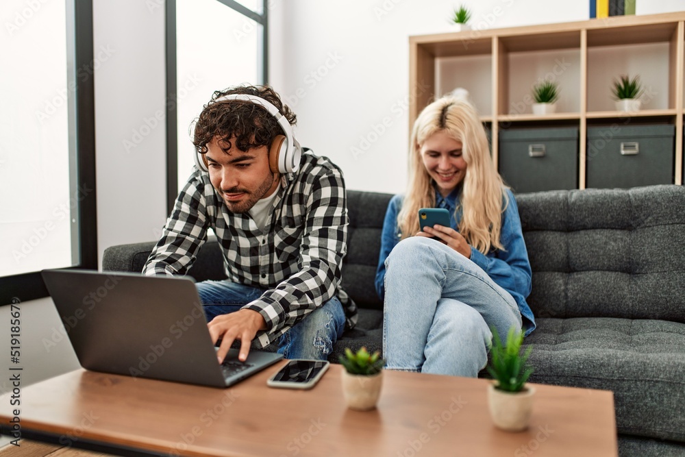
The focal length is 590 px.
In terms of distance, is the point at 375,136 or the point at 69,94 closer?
the point at 69,94

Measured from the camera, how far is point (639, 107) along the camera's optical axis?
2.85 meters

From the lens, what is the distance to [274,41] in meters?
3.61

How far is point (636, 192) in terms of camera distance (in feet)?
6.36

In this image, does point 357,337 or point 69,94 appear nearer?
point 357,337

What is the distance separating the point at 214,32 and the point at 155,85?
2.27ft

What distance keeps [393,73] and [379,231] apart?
1530mm

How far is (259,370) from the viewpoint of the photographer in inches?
42.4

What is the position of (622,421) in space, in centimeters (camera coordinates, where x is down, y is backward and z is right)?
(45, -137, 65)

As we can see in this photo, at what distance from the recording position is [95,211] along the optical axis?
2123 millimetres

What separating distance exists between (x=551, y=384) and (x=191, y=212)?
3.39 ft

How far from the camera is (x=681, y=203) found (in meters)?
1.85

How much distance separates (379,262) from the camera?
209 cm

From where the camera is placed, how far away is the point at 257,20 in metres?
3.46

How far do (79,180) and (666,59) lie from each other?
9.05ft

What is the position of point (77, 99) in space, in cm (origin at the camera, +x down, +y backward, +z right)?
(-45, -204, -92)

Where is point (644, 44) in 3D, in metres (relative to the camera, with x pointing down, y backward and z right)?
(-0.93, -2.98, 1.52)

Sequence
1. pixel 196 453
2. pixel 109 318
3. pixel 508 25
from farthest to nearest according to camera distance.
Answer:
pixel 508 25
pixel 109 318
pixel 196 453

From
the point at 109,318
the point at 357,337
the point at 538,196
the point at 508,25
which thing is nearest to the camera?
the point at 109,318

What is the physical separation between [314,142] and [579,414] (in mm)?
2912

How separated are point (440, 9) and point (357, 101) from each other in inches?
26.9

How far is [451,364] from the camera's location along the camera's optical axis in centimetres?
127

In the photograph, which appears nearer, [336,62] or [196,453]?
[196,453]
